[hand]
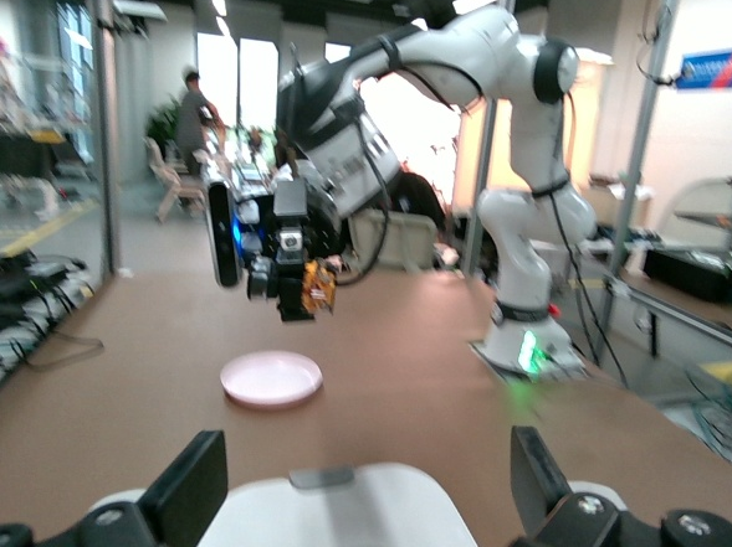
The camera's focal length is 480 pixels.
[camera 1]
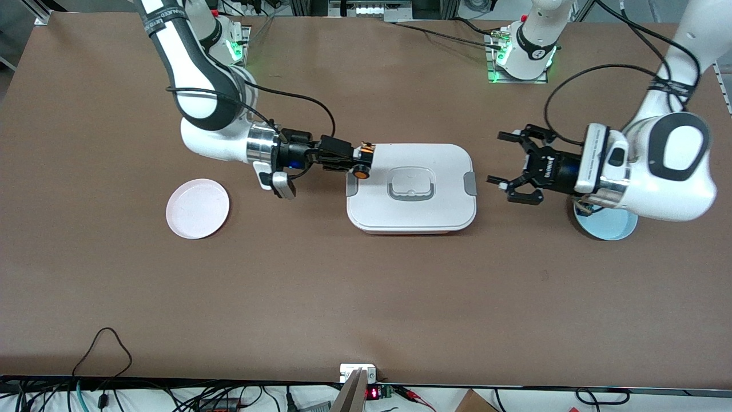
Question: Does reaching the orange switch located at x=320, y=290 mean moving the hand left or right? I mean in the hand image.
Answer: left

